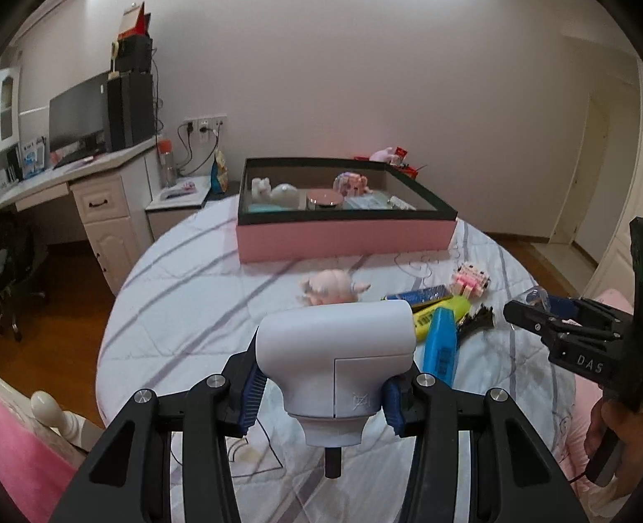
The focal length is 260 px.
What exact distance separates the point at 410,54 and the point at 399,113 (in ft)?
1.319

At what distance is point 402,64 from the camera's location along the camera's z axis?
1096 millimetres

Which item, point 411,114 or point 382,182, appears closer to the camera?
point 382,182

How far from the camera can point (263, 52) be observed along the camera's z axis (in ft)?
3.145

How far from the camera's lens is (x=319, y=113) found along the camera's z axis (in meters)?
1.224

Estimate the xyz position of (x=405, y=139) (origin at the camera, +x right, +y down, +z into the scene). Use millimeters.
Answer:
(513, -747, 1386)

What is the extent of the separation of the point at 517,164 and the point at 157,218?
101.50 inches

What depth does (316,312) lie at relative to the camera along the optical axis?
0.263 feet

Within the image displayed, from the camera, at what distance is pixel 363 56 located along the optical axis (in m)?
1.052

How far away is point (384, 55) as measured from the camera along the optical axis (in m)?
1.056

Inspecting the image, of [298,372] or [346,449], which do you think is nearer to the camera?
[298,372]

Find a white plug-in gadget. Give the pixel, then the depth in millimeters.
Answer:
[334, 362], 74 millimeters

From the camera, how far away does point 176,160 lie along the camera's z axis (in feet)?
3.867

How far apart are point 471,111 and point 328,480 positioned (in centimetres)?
195.6

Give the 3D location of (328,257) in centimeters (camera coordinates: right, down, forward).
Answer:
(0.8, -0.5, 28.9)

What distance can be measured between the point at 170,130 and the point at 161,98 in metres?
0.209

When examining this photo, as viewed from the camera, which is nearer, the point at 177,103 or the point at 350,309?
the point at 350,309

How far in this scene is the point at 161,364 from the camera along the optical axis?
0.501 feet
